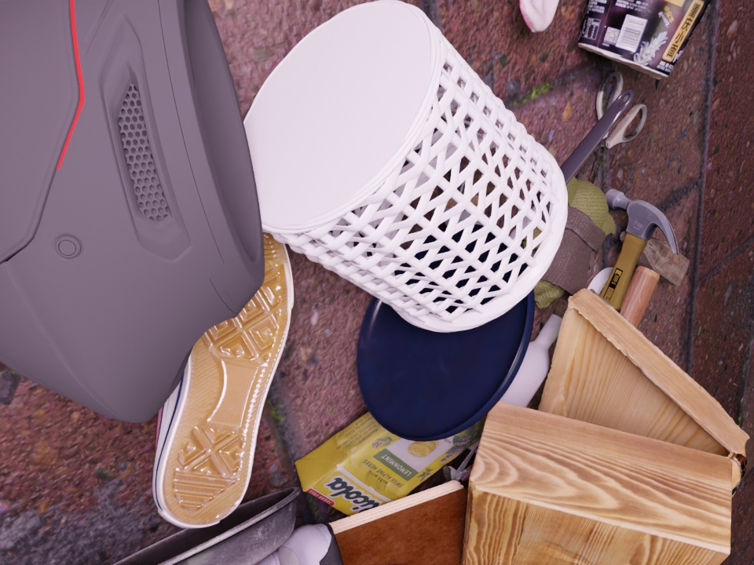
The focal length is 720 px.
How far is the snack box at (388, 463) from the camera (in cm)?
73.2
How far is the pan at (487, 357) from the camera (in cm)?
62.2
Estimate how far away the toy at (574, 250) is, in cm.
83.1
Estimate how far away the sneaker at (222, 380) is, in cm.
54.6
